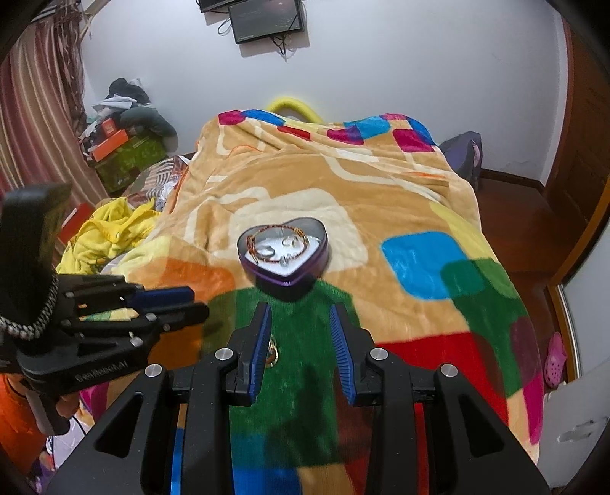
1. Give me the direct distance from the point at (210,186) to the point at (400,189). (in inches)
About 16.6 inches.
2. Quick check: how far is the point at (391,348) from the point at (386,126) (inches)?
About 26.5 inches.
3. What distance separates the point at (391,348) from the camera (inches)?
About 6.8 inches.
4. I want the one farther from the camera, the point at (239,370) or the point at (210,186).
The point at (210,186).
5. Which has the larger depth value, the point at (386,126) or the point at (400,189)?
The point at (386,126).
